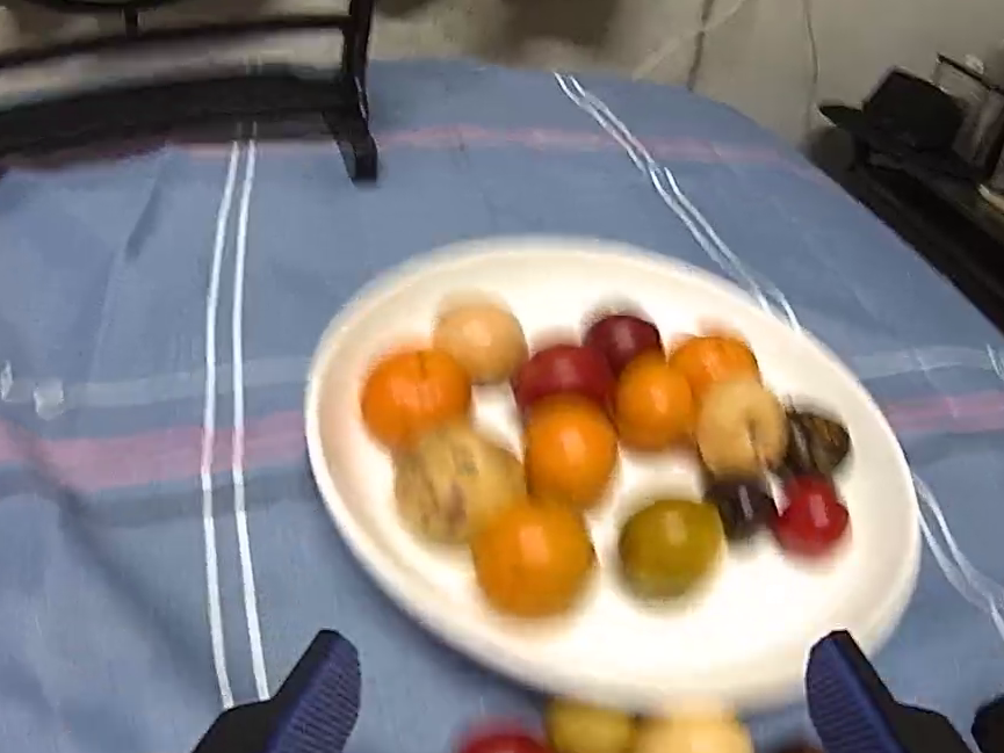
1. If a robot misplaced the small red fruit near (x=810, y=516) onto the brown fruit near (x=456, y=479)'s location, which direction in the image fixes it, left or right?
Right.
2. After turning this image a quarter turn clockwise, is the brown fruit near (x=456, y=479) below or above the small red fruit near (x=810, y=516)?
Above.
